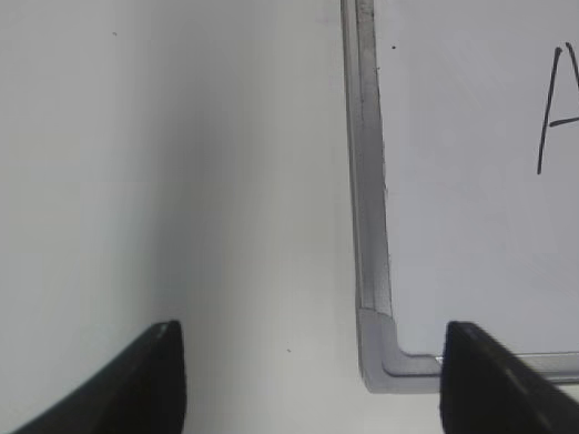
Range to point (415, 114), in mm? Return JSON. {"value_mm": 331}
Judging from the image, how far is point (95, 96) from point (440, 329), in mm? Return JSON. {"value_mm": 253}
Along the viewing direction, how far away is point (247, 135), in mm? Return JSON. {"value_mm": 336}
